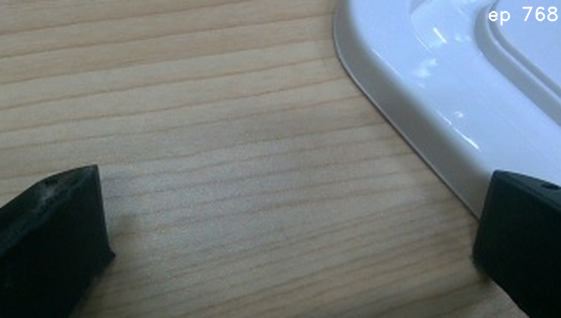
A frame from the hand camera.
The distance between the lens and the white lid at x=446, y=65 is 11 cm.
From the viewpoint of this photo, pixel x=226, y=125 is 11 cm away.
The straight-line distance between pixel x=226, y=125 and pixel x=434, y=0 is 8 cm.
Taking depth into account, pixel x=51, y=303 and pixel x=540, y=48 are 15 cm apart.
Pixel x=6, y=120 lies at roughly 11 cm from the camera.
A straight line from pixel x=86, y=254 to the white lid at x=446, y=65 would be 11 cm long.
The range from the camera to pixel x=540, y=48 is 12 cm.
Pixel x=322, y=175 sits 11 cm from the camera.
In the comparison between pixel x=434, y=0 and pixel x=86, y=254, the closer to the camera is pixel x=86, y=254.
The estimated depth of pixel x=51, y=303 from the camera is 6 cm.
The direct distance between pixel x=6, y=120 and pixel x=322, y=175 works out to 10 cm.
